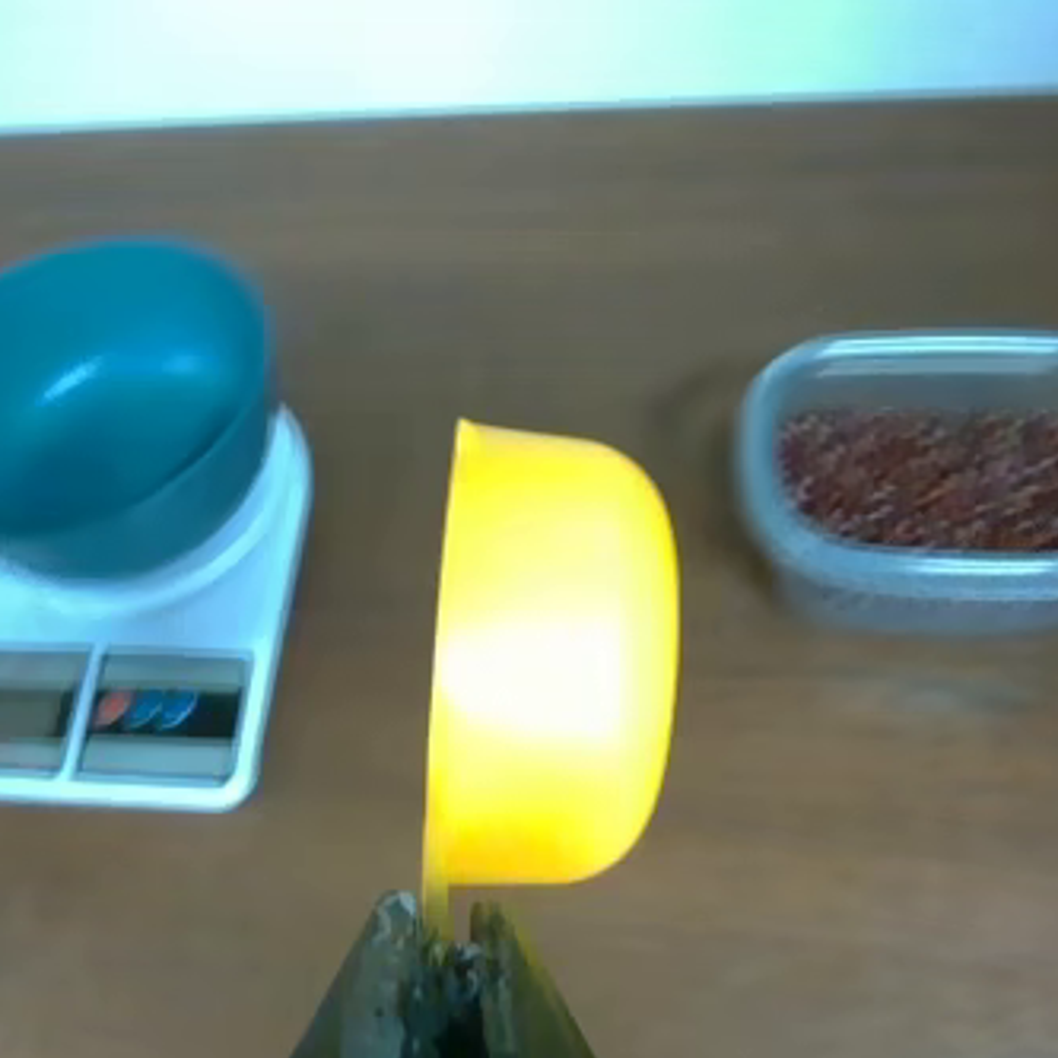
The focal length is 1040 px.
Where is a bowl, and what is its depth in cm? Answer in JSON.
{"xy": [81, 395], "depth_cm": 50.2}
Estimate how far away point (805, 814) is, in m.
0.400
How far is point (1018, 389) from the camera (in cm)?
43.3
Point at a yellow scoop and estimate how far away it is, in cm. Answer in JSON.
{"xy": [554, 665], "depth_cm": 10.0}
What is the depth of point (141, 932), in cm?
40.0
